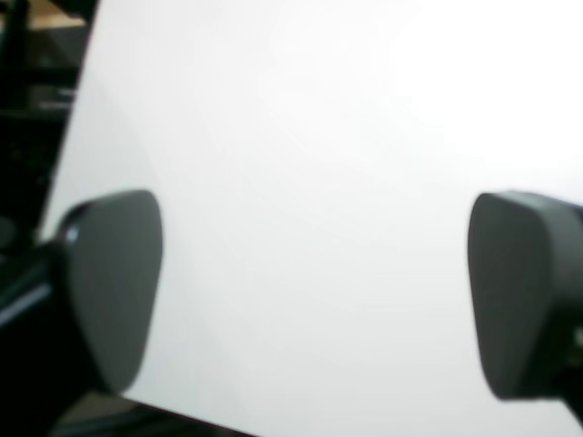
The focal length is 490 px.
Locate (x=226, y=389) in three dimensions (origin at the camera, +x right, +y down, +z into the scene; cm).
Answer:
(-3.2, 8.6, 24.4)

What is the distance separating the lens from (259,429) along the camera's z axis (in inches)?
9.07

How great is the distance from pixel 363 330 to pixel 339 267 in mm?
33

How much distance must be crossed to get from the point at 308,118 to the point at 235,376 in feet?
0.46

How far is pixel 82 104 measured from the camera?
351 mm

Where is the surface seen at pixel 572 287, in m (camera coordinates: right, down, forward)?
(0.040, 0.010, 0.066)

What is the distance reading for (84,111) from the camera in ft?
1.14

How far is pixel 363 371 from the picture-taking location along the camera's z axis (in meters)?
0.22

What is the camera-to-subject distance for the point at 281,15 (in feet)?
0.97

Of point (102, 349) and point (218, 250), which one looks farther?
point (218, 250)

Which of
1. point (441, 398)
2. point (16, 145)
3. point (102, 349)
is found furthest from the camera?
point (16, 145)

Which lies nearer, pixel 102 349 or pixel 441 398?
pixel 102 349

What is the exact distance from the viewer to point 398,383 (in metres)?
0.21

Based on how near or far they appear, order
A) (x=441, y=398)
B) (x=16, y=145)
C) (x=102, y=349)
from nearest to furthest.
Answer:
(x=102, y=349), (x=441, y=398), (x=16, y=145)

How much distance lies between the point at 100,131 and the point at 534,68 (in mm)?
263

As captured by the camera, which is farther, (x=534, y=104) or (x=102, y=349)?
(x=534, y=104)

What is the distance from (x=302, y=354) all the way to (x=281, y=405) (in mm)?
26

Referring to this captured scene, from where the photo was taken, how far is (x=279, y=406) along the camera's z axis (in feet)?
0.75

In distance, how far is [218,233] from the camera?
27.2 cm

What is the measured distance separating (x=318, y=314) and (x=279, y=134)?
102mm

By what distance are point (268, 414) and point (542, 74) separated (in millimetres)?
202

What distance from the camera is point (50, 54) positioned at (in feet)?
3.62

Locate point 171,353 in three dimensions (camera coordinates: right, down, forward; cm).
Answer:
(-6.4, 7.3, 26.5)
